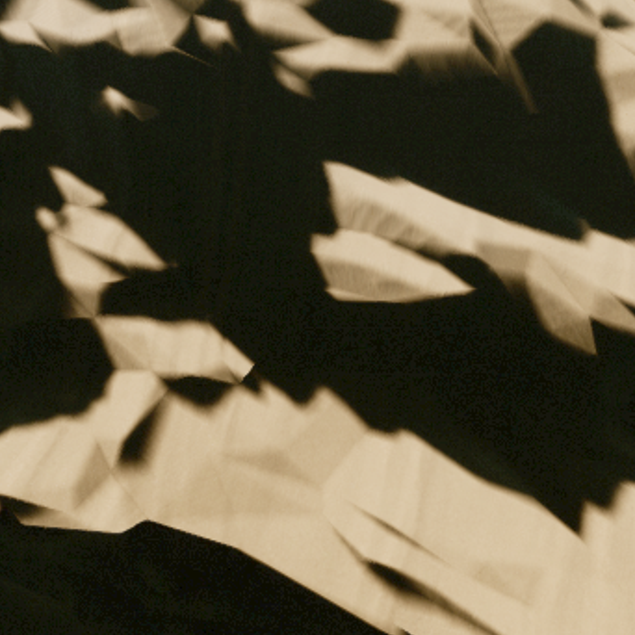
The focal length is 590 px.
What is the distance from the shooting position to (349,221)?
315 inches

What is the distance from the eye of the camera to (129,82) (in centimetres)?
862

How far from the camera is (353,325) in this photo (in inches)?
320

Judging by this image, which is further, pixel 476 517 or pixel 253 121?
pixel 253 121

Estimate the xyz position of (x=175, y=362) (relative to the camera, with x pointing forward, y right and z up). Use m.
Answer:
(8.19, -1.85, -0.66)

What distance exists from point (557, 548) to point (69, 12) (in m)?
9.24

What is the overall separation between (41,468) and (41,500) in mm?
400

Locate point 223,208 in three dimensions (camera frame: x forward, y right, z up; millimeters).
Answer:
(9045, -1282, 1487)

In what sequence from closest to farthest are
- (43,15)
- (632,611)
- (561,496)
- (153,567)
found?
(632,611), (561,496), (153,567), (43,15)

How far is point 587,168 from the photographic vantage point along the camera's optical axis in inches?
323

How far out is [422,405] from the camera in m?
8.23

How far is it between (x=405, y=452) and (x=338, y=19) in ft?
19.0

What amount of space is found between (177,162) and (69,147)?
1783 mm

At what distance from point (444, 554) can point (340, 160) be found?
5.31 metres

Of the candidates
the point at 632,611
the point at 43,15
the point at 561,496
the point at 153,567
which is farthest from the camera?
the point at 43,15

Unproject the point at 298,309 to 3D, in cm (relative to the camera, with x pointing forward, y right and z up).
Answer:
(840, -23, 7)

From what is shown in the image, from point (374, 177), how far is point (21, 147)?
4.99m

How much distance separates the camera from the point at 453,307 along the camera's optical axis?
7.47m

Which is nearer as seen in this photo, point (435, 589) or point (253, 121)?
point (435, 589)

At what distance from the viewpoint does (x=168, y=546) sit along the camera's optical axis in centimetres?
782

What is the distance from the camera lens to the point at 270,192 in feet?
28.3

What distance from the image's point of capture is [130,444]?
25.8 ft

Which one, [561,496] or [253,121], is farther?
[253,121]
